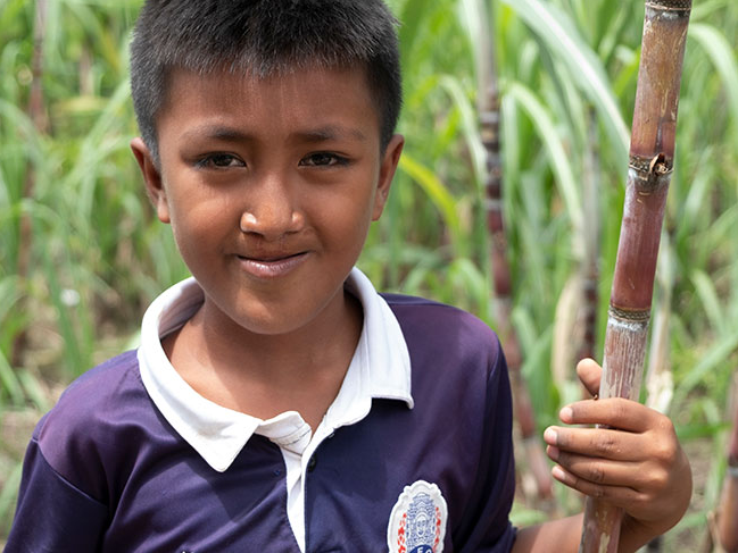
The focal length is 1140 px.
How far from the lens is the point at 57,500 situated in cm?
88

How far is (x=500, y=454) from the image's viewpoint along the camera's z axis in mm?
1018

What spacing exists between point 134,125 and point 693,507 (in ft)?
3.99

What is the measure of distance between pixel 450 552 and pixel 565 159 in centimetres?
66

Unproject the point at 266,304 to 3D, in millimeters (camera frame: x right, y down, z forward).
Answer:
(-77, 21, 858)

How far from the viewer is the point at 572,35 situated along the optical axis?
3.57ft

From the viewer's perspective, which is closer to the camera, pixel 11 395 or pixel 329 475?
pixel 329 475

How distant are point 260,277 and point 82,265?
172 cm

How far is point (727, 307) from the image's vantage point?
2.32 meters

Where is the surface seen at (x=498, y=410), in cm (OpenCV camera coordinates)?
(12, 12, 102)

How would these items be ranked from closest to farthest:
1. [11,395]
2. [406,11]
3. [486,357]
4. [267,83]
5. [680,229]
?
[267,83] < [486,357] < [406,11] < [680,229] < [11,395]

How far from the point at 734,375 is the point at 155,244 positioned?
1099mm

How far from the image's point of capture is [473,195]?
2.27 meters

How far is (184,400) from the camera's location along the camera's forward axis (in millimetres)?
882

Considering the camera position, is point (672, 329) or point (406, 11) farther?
point (672, 329)

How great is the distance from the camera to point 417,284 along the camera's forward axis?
7.20ft

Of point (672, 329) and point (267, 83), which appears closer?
point (267, 83)

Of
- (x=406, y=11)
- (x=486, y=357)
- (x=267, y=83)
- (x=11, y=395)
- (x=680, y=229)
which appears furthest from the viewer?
(x=11, y=395)

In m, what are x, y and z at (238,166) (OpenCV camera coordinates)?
(-0.10, -0.08, 0.84)

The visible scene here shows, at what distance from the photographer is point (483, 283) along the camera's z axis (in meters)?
1.80

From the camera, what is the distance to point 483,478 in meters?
1.01

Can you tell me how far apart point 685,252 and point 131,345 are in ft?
3.38

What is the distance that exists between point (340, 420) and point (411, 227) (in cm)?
165
